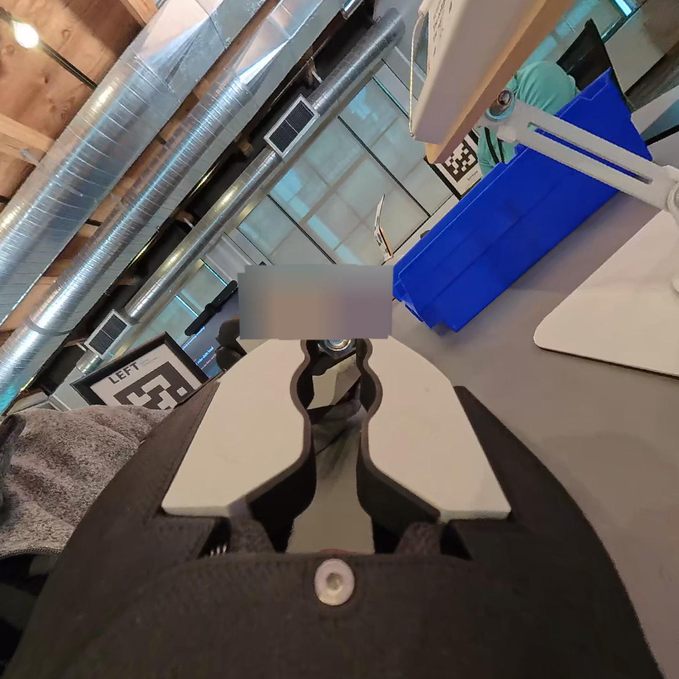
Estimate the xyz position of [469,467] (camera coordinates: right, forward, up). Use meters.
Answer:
(0.028, 0.072, -0.028)

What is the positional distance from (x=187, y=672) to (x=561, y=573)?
57 mm

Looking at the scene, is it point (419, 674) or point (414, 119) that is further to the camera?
point (414, 119)

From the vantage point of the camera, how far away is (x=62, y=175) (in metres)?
2.448

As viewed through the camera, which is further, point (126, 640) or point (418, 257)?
point (418, 257)

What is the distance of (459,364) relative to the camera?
33.8 cm

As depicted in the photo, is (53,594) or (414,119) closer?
(53,594)

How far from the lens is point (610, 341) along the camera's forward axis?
0.650ft

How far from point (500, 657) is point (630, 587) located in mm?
107

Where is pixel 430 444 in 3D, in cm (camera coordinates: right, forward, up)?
(2.1, 7.7, -2.4)

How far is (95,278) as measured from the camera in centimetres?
345.3

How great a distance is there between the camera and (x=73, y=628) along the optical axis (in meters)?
0.047

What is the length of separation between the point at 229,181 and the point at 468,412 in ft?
17.010

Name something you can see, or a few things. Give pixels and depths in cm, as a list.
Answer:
- framed marker card (146, 384): 82.2 cm
- grey table (584, 488): 14.5 cm
- grey sleeve (55, 467): 31.7 cm
- blue bin (520, 224): 37.7 cm

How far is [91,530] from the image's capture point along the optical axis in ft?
0.193

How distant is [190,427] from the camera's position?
0.261 ft

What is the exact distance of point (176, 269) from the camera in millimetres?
4569

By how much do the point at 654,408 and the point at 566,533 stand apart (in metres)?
0.132
